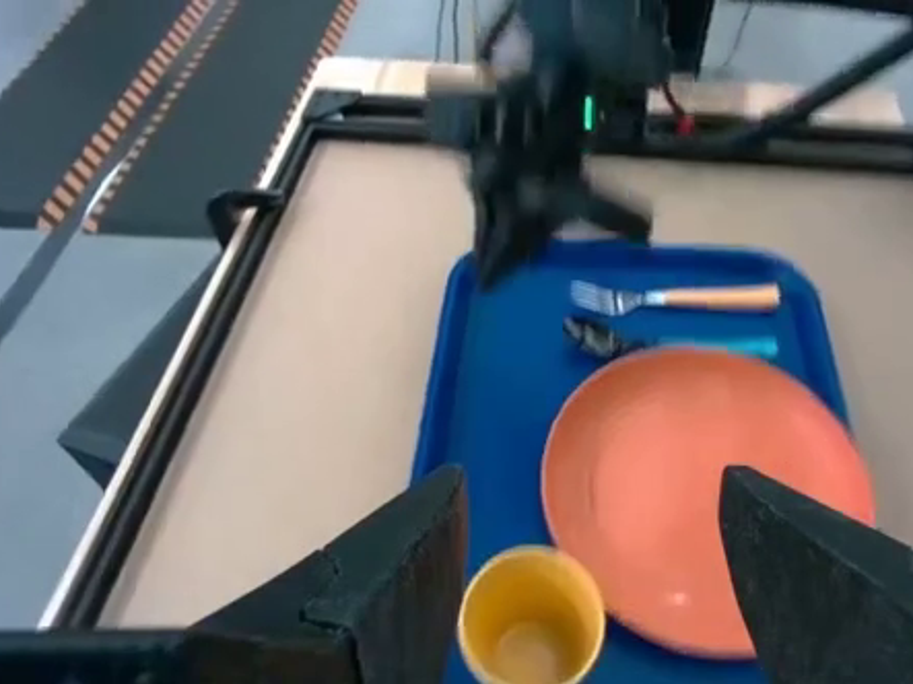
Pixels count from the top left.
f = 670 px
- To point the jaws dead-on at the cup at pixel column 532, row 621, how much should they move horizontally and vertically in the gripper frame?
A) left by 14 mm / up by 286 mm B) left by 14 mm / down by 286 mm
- B) left by 14 mm / down by 286 mm
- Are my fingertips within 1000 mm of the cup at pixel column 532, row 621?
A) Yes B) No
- A) Yes
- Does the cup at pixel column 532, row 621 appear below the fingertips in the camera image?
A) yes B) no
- A) yes
